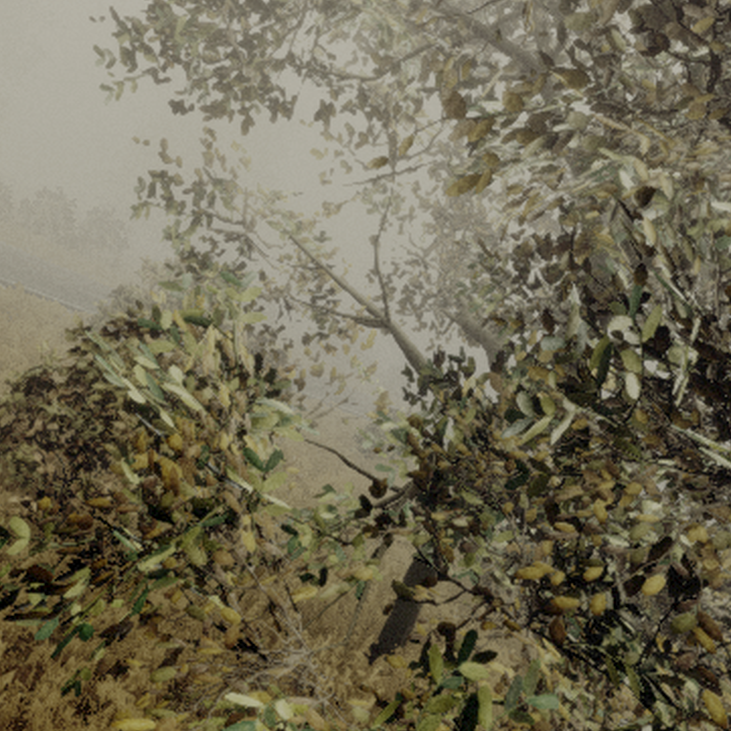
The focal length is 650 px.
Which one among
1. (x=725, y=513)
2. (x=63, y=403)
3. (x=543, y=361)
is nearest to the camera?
(x=725, y=513)

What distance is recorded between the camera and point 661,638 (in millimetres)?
4790

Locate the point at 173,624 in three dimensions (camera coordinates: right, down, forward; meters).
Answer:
(-1.93, 2.57, 6.24)

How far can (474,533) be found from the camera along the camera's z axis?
4509mm

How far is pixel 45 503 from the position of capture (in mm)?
3239

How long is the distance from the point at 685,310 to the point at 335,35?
21.9ft

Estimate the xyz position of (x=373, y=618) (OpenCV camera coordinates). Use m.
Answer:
(0.06, 3.40, 8.76)

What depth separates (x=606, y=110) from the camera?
15.2ft

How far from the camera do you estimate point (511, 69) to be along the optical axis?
21.5 ft

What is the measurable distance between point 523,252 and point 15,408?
563 centimetres

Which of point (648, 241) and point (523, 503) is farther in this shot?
point (523, 503)

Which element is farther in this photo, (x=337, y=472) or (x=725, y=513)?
(x=337, y=472)

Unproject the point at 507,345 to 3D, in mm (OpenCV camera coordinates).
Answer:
(1179, -172, 5737)

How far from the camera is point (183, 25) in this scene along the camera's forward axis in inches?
246

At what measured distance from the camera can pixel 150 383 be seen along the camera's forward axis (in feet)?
9.94

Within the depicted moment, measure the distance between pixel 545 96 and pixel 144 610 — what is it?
606 cm

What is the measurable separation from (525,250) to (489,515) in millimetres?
2019

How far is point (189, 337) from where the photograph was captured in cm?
378

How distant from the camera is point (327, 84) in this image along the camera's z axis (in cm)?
823

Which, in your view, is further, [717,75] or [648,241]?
[717,75]

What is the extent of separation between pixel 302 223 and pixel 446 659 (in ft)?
21.6

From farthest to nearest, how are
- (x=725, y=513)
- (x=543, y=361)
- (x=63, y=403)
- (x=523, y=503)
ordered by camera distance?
(x=63, y=403) > (x=543, y=361) > (x=523, y=503) > (x=725, y=513)
